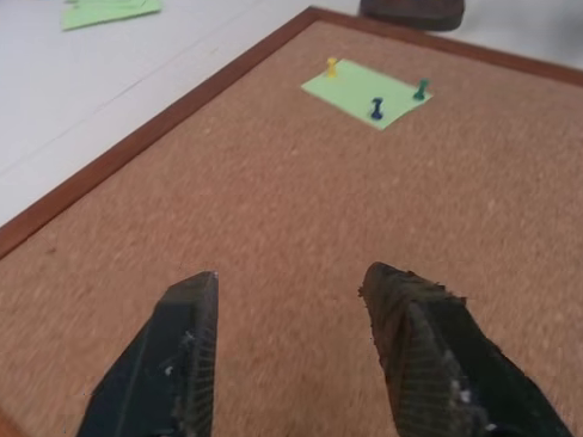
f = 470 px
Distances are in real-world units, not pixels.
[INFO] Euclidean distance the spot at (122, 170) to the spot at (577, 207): 0.252 m
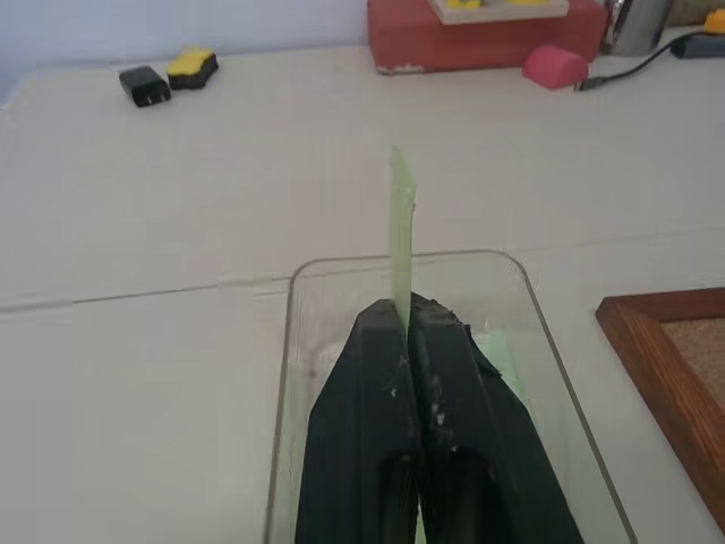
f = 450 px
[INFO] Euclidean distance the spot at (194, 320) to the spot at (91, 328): 0.059 m
